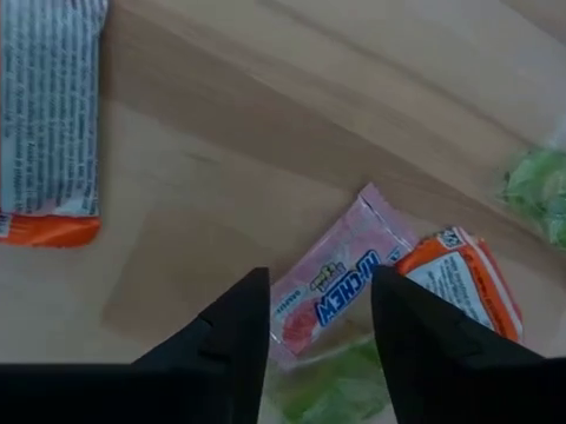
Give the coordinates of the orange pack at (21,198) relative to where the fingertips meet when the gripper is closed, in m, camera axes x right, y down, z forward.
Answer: (-0.079, -0.023, -0.007)
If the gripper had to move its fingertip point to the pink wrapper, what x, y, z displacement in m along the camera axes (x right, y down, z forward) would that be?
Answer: (0.022, -0.010, 0.022)
